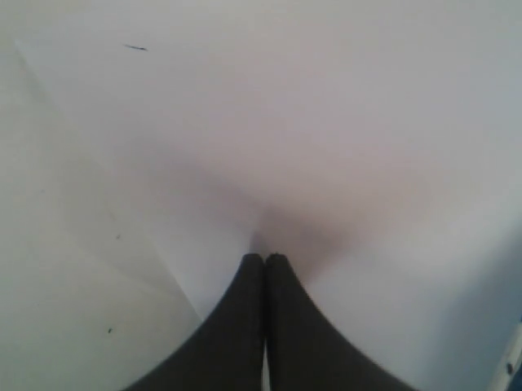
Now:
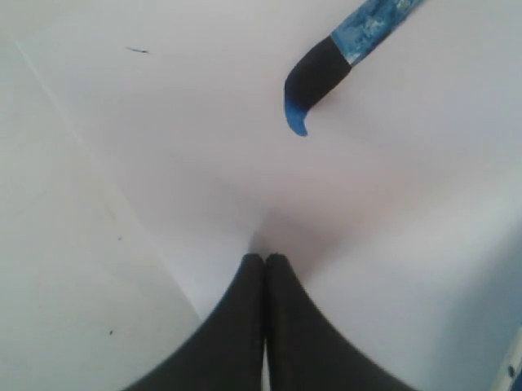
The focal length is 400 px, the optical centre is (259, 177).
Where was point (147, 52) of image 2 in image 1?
[144, 49]
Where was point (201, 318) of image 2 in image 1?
[199, 316]
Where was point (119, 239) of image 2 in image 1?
[117, 236]
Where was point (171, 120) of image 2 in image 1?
[170, 116]
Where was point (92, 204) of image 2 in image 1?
[90, 201]
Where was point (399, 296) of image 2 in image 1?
[398, 295]
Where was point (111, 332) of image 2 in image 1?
[109, 331]
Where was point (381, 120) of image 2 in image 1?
[381, 118]
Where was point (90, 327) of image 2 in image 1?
[88, 325]
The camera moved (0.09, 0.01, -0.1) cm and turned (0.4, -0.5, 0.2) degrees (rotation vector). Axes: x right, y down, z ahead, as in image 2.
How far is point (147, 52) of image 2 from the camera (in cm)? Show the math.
Match in image 1: (144, 49)
Lens distortion: small
With the camera's turn undone = (144, 49) rotated by (-0.4, 0.5, -0.2) degrees = (148, 53)
Disparity in x = 148 - 147 = 1 px, too small to triangulate
Depth ≈ 14.3 cm
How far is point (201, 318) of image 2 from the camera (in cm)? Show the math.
Match in image 1: (199, 316)
Lens distortion: small
With the camera's turn undone = (199, 316) rotated by (-0.4, 0.5, -0.2) degrees = (203, 319)
Disparity in x = 203 - 201 = 2 px, too small to triangulate
Depth ≈ 12.0 cm
